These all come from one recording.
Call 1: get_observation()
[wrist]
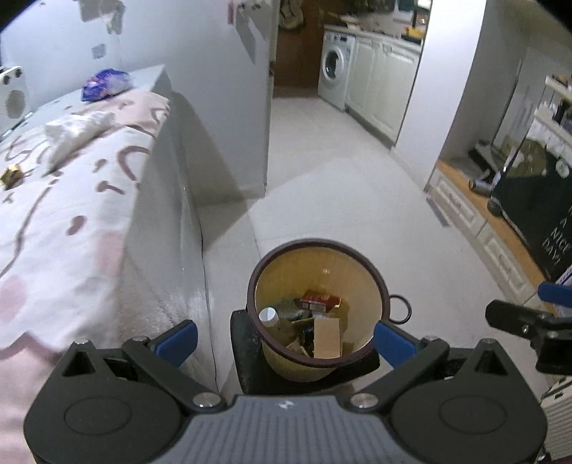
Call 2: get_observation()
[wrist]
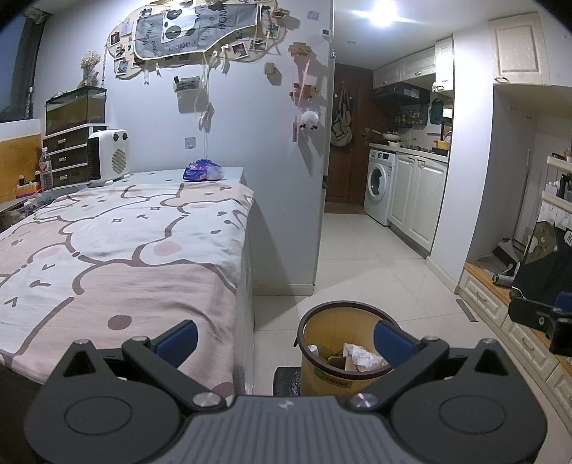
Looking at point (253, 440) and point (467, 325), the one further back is point (467, 325).
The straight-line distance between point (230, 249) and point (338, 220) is 273 cm.
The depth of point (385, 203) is 278 cm.
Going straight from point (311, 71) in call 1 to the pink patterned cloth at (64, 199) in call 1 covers 332 cm.
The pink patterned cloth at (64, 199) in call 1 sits 20 cm from the camera.
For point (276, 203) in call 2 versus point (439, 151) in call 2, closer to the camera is point (276, 203) in call 2.
